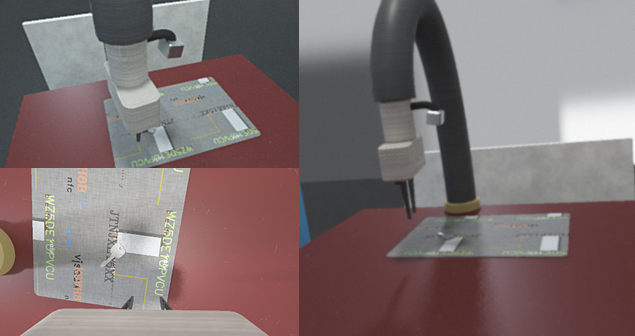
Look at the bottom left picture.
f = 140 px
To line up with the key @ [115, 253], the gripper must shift left.
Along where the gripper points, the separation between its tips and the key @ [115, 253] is 6.6cm.
